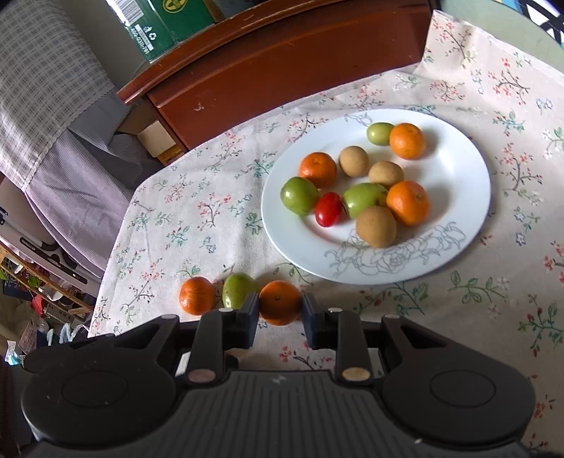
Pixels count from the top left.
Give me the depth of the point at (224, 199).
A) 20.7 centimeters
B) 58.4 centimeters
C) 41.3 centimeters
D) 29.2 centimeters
D

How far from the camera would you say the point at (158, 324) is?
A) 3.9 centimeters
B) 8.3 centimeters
B

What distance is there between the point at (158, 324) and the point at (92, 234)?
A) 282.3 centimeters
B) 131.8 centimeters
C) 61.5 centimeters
C

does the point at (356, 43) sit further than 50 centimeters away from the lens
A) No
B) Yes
A

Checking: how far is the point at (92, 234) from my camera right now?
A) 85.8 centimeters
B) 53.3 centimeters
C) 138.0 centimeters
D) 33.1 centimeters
B

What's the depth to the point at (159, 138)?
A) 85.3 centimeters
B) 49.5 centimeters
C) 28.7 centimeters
B

